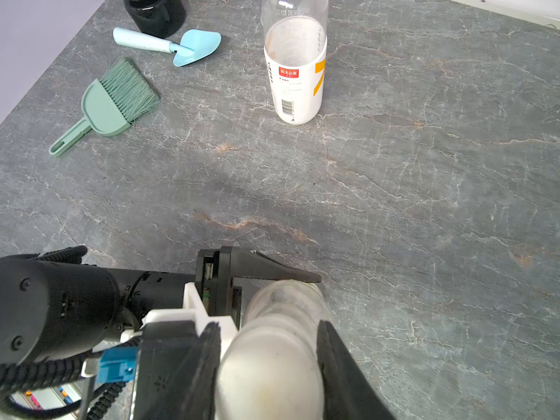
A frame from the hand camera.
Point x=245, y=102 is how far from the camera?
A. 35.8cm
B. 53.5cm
A

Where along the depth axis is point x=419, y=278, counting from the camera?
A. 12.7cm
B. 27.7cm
B

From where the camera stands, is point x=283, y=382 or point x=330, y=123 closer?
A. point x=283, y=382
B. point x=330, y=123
A

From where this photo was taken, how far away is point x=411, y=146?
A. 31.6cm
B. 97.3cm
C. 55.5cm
A

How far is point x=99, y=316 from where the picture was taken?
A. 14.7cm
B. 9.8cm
A

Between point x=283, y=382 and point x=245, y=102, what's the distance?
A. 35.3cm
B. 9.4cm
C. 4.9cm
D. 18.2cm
A

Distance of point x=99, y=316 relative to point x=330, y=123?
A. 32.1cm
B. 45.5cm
A

